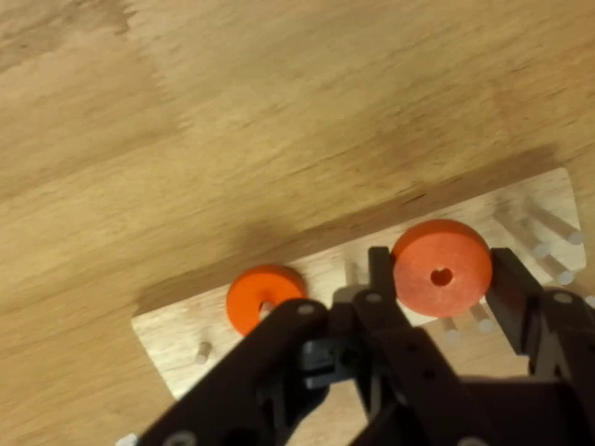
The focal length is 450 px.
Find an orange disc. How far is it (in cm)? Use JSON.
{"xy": [442, 251], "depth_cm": 15.8}
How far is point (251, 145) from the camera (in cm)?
20.4
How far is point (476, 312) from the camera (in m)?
0.193
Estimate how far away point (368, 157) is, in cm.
20.9
